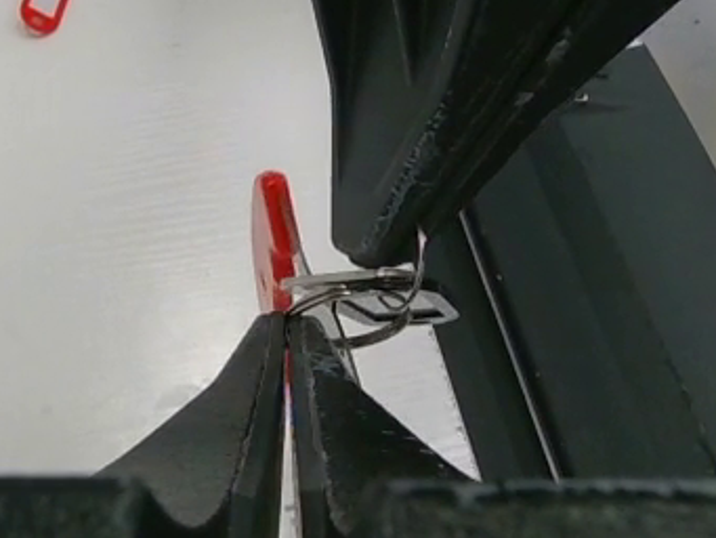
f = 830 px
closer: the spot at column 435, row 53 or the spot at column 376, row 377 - The spot at column 435, row 53.
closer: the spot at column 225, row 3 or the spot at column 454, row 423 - The spot at column 454, row 423.
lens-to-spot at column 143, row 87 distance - 42 cm.
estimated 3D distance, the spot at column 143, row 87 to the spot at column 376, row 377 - 19 cm.
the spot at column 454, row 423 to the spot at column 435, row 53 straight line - 26 cm.
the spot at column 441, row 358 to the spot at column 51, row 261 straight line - 18 cm.
